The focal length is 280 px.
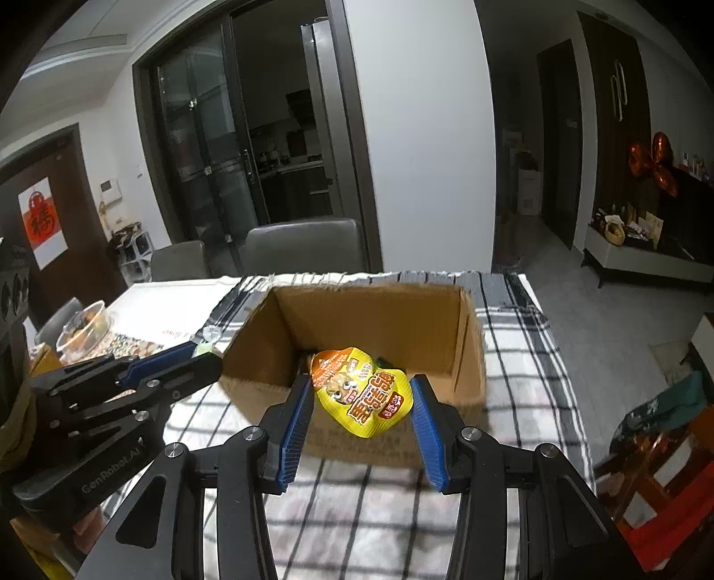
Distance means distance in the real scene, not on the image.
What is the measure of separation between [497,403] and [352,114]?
125.7 cm

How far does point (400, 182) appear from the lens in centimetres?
119.4

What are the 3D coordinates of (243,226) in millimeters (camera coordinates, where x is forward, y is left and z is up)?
(1661, 780, 536)

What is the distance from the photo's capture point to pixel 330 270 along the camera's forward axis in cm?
69.6

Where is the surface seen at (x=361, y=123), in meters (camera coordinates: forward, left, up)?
(1.052, -0.001, 0.838)

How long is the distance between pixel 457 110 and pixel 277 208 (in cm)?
285.3

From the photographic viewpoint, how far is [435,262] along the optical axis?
141.4 cm

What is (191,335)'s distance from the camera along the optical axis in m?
0.537

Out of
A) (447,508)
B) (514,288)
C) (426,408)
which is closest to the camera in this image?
(426,408)

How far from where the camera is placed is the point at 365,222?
1369mm

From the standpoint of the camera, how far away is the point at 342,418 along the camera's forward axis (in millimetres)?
109

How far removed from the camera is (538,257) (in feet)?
6.622

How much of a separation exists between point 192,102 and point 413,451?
80.20 inches

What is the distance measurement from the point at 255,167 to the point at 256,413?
1552 millimetres

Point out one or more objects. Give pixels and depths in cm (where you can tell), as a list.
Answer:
- lidded bowl [83, 328]
- box [473, 321]: 23.3 cm

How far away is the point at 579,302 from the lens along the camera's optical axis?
1469 mm

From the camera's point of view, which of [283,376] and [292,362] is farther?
[292,362]

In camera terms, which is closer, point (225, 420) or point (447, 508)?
point (447, 508)
